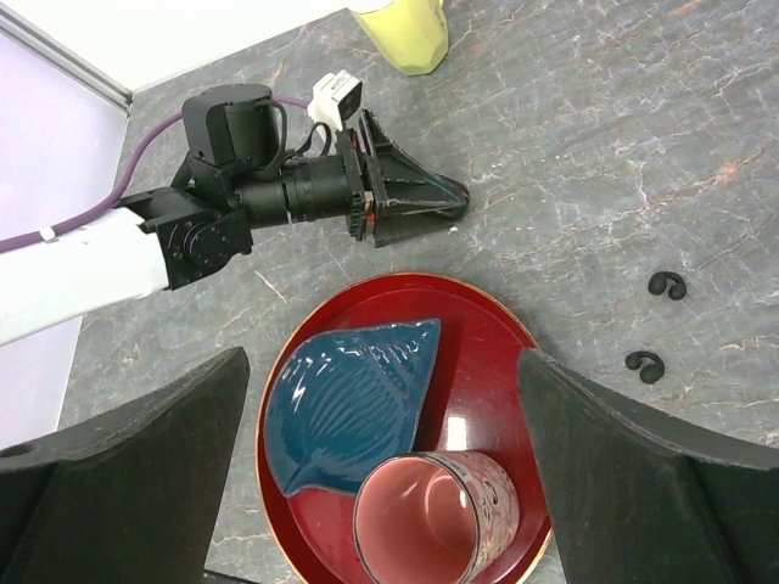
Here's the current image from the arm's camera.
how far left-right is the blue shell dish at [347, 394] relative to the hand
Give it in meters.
It's 0.035 meters left.
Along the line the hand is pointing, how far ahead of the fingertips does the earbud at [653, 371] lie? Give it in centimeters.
Around 10.2 centimeters forward.
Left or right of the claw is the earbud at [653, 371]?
Right, that's it.
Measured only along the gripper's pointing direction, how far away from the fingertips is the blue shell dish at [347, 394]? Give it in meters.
Something like 0.138 meters.
